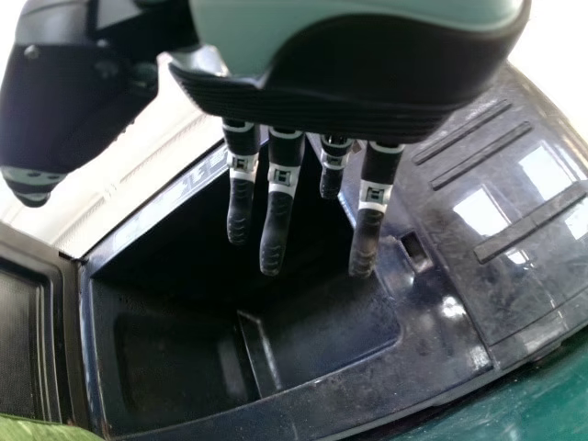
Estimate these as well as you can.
How far off is the surface at (x=318, y=301) from the surface at (x=33, y=301)? Answer: about 37.3cm
Which of the surface at (x=318, y=301) and the surface at (x=482, y=236) is at the greater distance from the camera? Answer: the surface at (x=318, y=301)
What's the z-distance of the surface at (x=220, y=399) from the camera? Answer: about 39.9cm
